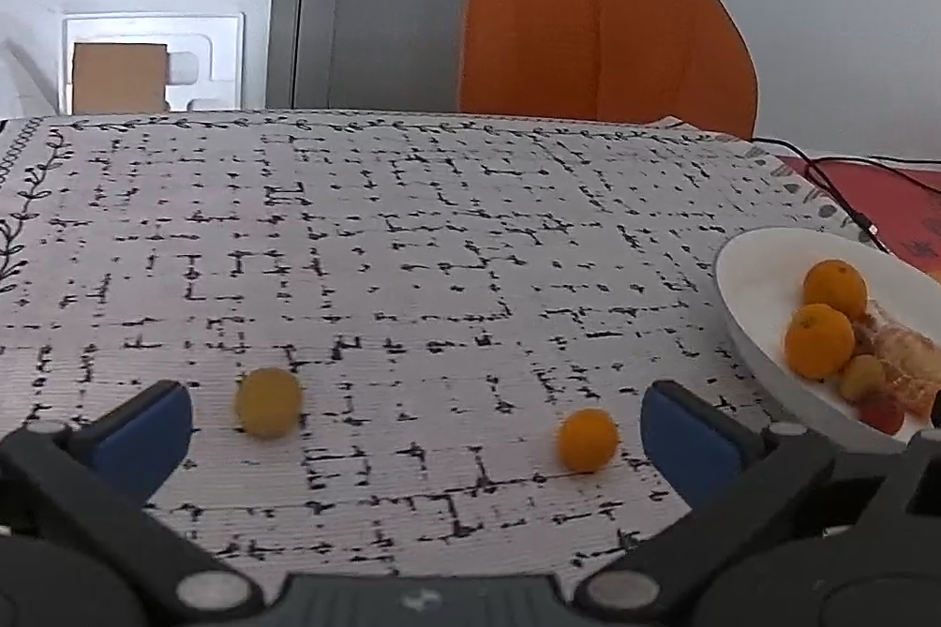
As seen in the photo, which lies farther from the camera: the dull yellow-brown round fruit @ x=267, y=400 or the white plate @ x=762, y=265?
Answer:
Measured from the camera, the farther of the dull yellow-brown round fruit @ x=267, y=400 and the white plate @ x=762, y=265 is the white plate.
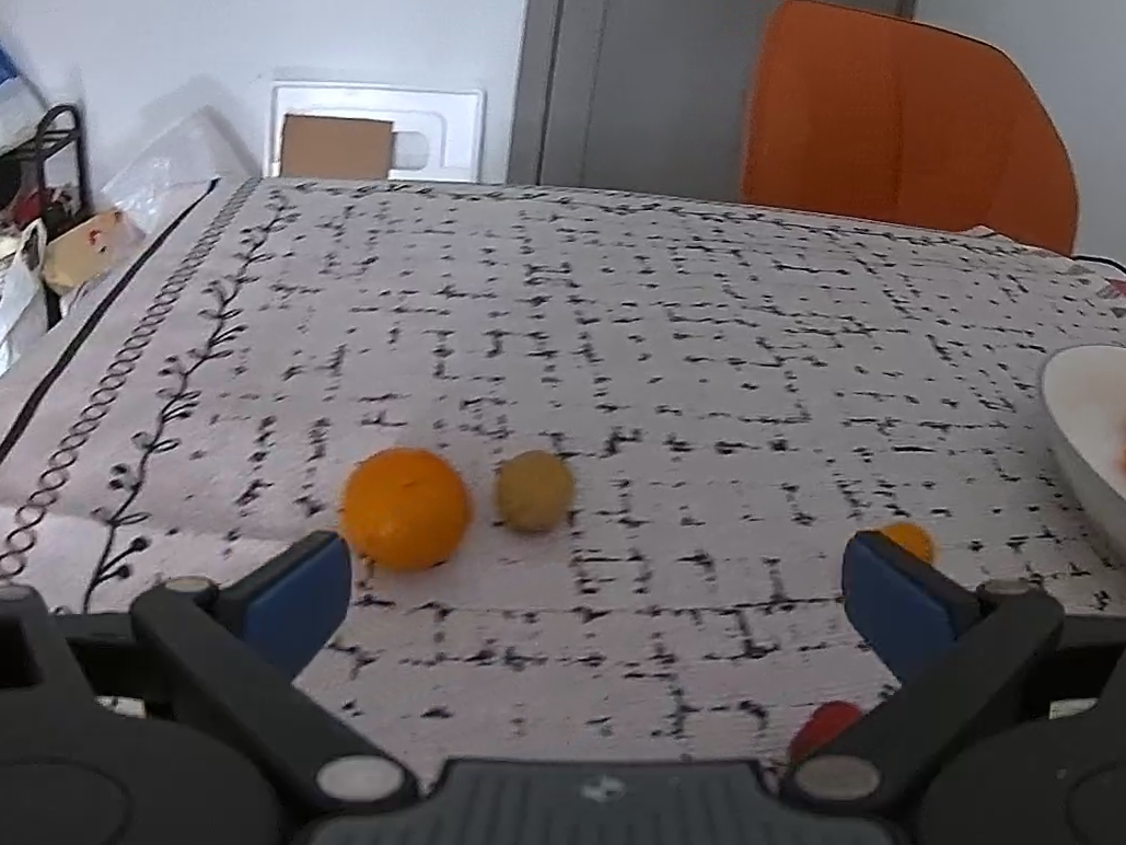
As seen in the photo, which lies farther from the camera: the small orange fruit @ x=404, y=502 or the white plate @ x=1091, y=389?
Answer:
Measured from the camera, the farther of the small orange fruit @ x=404, y=502 and the white plate @ x=1091, y=389 is the white plate.
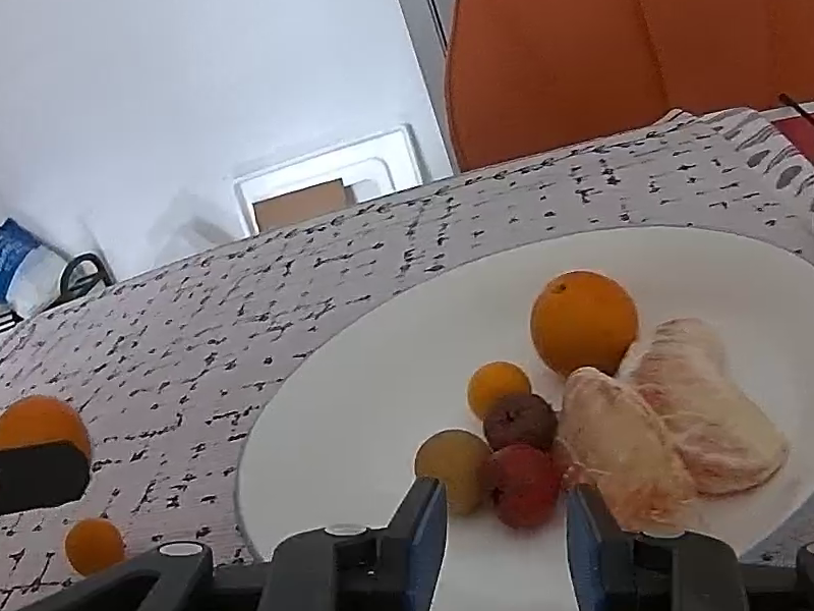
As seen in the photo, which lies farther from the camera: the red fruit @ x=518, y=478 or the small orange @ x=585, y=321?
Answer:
Measured from the camera, the farther of the red fruit @ x=518, y=478 and the small orange @ x=585, y=321 is the small orange.
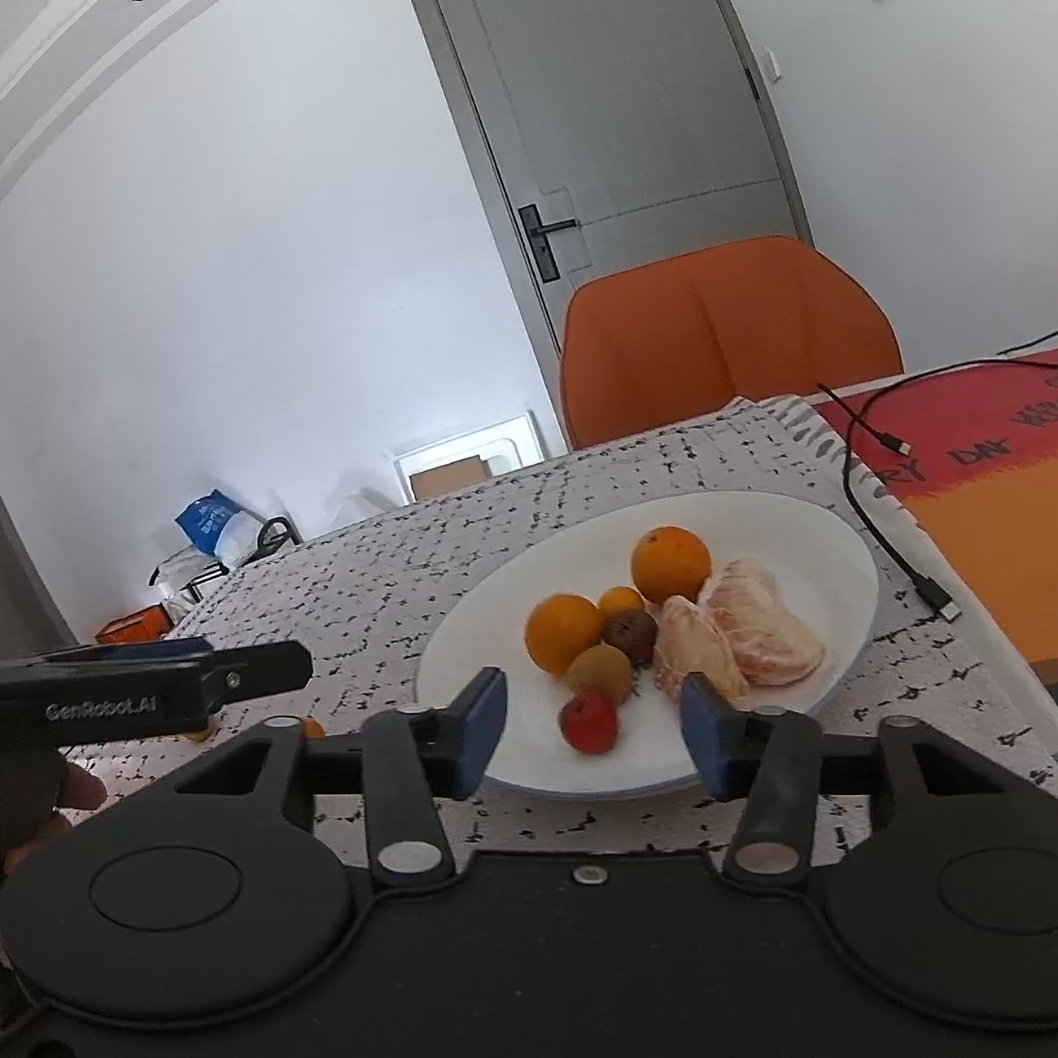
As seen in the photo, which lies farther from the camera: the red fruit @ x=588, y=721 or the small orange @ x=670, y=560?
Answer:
Measured from the camera, the farther of the red fruit @ x=588, y=721 and the small orange @ x=670, y=560 is the small orange.
